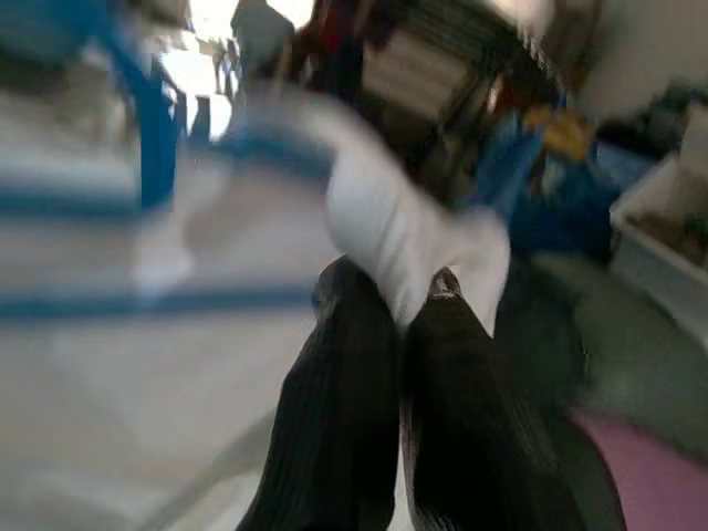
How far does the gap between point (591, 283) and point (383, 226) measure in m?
0.98

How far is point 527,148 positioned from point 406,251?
844mm

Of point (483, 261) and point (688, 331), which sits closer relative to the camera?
point (483, 261)

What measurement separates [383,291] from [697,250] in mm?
1080

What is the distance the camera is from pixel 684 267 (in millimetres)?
865

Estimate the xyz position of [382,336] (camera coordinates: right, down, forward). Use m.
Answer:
(0.004, 0.011, 0.066)

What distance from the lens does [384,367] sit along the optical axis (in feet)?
0.21

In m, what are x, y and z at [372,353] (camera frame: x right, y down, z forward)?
(0.003, 0.013, 0.063)

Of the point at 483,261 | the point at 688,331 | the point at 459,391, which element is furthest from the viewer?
the point at 688,331

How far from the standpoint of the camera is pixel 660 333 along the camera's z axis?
0.86m

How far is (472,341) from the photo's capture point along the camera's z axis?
6.3cm

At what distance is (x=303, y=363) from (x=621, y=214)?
109.6 cm

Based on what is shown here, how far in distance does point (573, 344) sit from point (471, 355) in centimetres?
88.4

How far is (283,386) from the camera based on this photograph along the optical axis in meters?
0.06

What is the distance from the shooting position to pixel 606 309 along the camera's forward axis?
85.5 centimetres

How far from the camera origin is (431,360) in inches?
2.48

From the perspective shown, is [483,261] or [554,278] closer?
[483,261]

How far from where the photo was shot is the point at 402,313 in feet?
0.23

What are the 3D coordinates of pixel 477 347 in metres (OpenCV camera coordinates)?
(0.017, 0.012, 0.063)

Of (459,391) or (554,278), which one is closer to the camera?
(459,391)

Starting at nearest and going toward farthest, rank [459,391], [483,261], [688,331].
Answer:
[459,391] → [483,261] → [688,331]

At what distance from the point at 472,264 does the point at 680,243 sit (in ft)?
3.41

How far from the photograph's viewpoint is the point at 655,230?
94.8 cm
